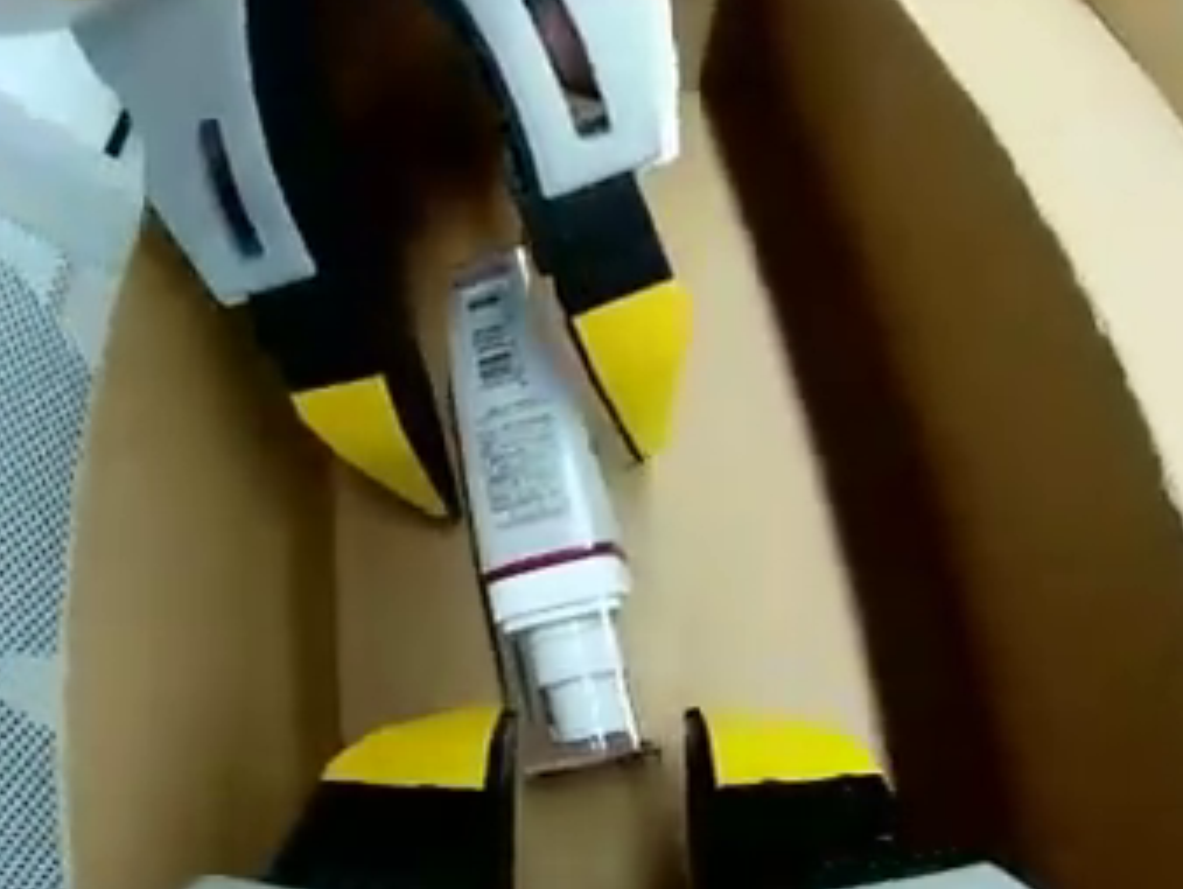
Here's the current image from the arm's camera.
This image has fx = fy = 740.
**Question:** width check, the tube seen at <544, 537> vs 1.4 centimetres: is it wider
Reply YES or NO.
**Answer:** YES

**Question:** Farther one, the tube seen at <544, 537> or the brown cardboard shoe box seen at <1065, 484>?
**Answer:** The tube.

